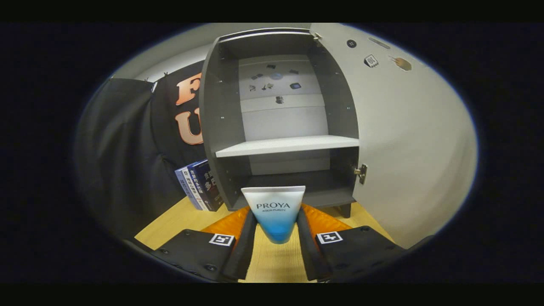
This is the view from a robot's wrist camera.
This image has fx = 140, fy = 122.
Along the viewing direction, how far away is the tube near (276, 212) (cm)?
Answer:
12
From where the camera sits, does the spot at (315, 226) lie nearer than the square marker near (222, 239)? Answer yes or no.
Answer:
no
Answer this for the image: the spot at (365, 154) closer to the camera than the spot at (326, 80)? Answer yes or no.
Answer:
yes
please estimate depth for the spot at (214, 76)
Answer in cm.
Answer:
33
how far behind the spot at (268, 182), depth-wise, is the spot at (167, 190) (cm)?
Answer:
28
